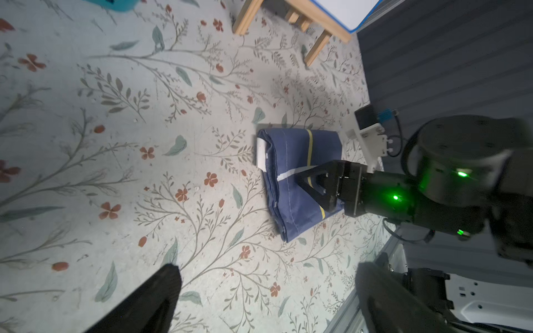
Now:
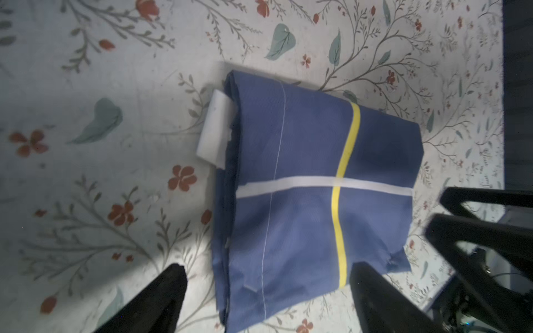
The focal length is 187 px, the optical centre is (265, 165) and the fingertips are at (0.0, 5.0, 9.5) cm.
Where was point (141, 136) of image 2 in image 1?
[194, 155]
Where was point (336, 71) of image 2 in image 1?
[288, 119]
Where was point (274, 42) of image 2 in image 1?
[255, 115]
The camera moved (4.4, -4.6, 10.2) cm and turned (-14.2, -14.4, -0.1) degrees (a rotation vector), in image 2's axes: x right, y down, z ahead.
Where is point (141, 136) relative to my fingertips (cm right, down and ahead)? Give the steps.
In image 1: (194, 155)
Lens distortion: small
Without the rotation = (194, 155) rotated by (14.2, 14.4, 0.1) degrees = (242, 109)
Parallax in x = 242 - 141 = 101 px
Pixels from centre = 242 - 265 = -23 px
Depth = (focal length × move right - pixels from centre × move ahead) / parallax = (187 × 4.4 - (-23) × 10.2) / 101 = (822.8 - (-234.6)) / 101 = 1057.4 / 101 = 10.5 cm
Right of the camera = (x - centre x) × depth / focal length = (141 - 265) × 10.5 / 187 = -7.0 cm
Down from the camera = (y - centre y) × depth / focal length = (136 - 165) × 10.5 / 187 = -1.6 cm
Offset = (right, down, depth) - fingertips = (-7.0, -1.6, 10.5) - (0.0, 5.0, 9.5) = (-7.0, -6.6, 1.0) cm
Between the fingers? no
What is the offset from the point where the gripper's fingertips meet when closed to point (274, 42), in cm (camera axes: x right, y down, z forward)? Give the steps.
In image 1: (255, 115)
Lens distortion: small
Without the rotation = (255, 115) rotated by (14.2, 14.4, 0.1) degrees = (304, 59)
Parallax in x = 304 - 274 = 30 px
Pixels from centre = 304 - 265 = 39 px
Depth = (focal length × move right - pixels from centre × move ahead) / parallax = (187 × 4.4 - 39 × 10.2) / 30 = (822.8 - 397.8) / 30 = 425 / 30 = 14.2 cm
Right of the camera ≈ 0.7 cm
Down from the camera ≈ -8.8 cm
Offset = (right, down, depth) - fingertips = (0.7, -8.8, 14.2) - (0.0, 5.0, 9.5) = (0.7, -13.8, 4.7) cm
Between the fingers? no
